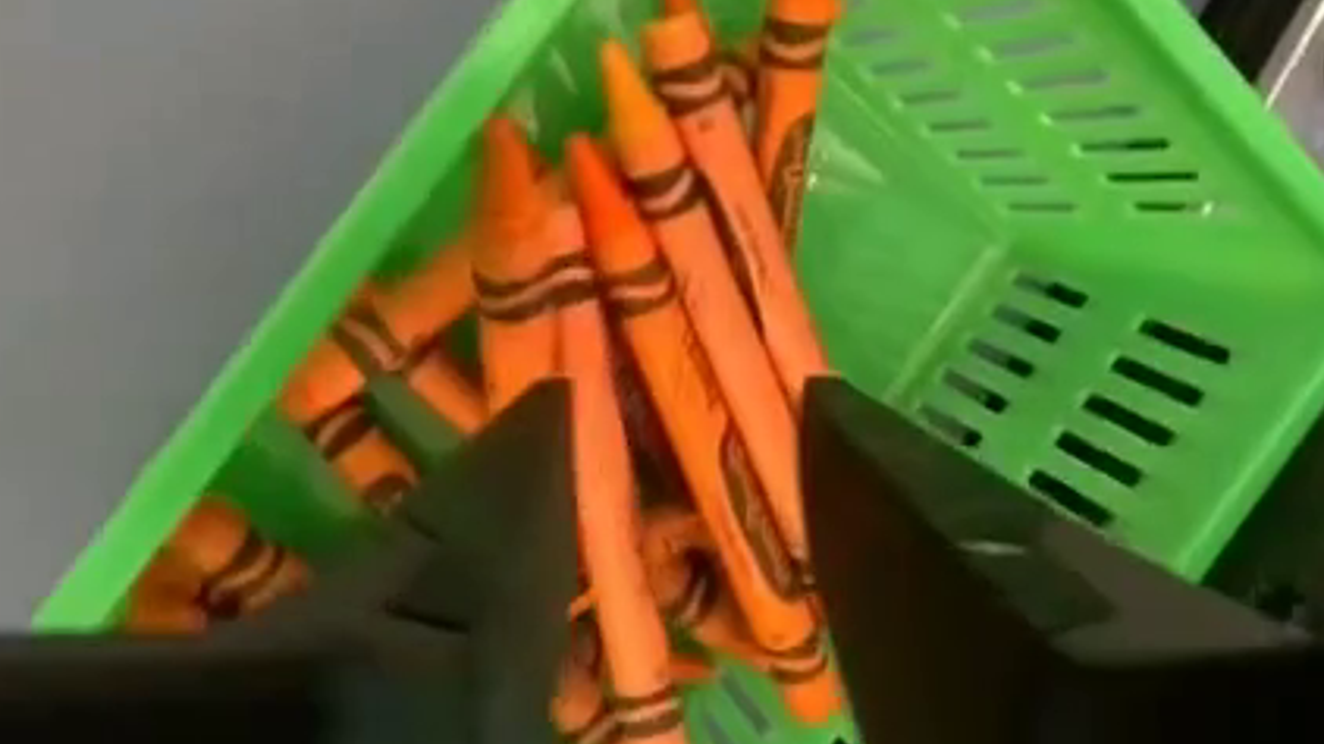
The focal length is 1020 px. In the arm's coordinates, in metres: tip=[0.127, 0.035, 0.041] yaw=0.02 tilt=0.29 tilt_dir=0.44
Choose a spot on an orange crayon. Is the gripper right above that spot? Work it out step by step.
Orange crayon: at (641, 290)
Going straight down, the gripper lands at: (631, 350)
Offset right in the image ≈ 0.001 m
Offset up in the image ≈ 0.008 m
Image right, in the arm's axes = (cos(yaw), sin(yaw)) = (cos(0.02), sin(0.02)) = (1.000, 0.020)
Image up, in the arm's axes = (-sin(yaw), cos(yaw)) = (-0.020, 1.000)
Move = offset right · image right + offset up · image up = 0.001 · (1.000, 0.020) + 0.008 · (-0.020, 1.000) = (0.001, 0.008) m
New position = tip + move = (0.127, 0.035) + (0.001, 0.008) = (0.128, 0.043) m
Length of the move = √(0.001² + 0.008²) = 0.008 m
Lined up (within 0.02 m)? 0.008 < 0.02, so yes
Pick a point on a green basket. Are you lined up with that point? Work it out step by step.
Green basket: at (1093, 268)
Going straight down, the gripper lands at: (631, 350)
Offset right in the image ≈ 0.081 m
Offset up in the image ≈ 0.002 m
Image right, in the arm's axes = (cos(yaw), sin(yaw)) = (cos(0.02), sin(0.02)) = (1.000, 0.020)
Image up, in the arm's axes = (-sin(yaw), cos(yaw)) = (-0.020, 1.000)
Move = offset right · image right + offset up · image up = 0.081 · (1.000, 0.020) + 0.002 · (-0.020, 1.000) = (0.081, 0.004) m
New position = tip + move = (0.127, 0.035) + (0.081, 0.004) = (0.208, 0.039) m
Length of the move = √(0.081² + 0.004²) = 0.081 m
Lined up (within 0.02 m)? 0.081 ≥ 0.02, so no
